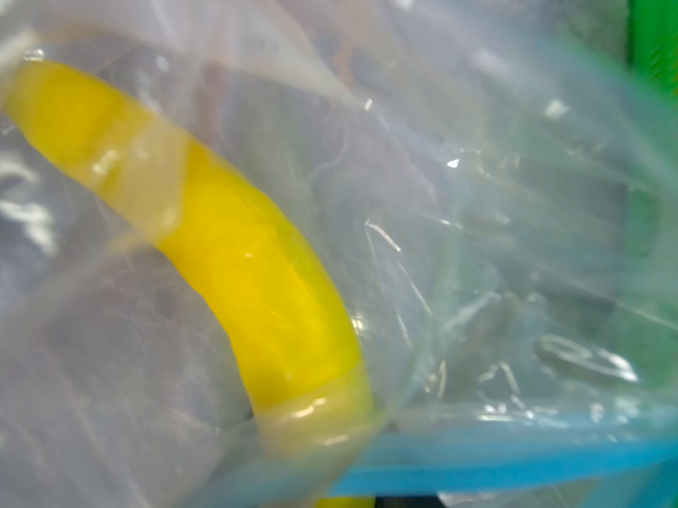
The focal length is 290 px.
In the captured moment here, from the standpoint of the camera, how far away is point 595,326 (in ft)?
0.460

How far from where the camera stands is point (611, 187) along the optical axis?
15.8 centimetres

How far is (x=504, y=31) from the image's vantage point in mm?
172

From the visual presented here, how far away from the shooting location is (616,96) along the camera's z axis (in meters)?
0.173

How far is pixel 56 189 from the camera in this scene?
0.379ft

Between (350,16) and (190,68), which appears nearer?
(190,68)

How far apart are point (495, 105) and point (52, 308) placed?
22.8cm

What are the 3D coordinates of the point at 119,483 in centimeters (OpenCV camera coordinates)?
(-8.2, 8.0, 10.1)

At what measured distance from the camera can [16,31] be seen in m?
0.127

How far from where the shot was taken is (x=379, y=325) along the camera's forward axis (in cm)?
12.8

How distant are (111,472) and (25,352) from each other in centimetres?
5.6

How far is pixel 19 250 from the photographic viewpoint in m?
0.110

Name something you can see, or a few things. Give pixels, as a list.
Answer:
- blue zip strip [493,457]
- banana [228,245]

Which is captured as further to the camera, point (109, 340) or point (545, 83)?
point (545, 83)

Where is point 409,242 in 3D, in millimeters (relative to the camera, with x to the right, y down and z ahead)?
(32, -5, 137)

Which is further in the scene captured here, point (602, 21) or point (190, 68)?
point (602, 21)

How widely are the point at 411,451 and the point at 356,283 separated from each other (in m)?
0.065

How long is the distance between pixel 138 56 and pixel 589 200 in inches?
9.32
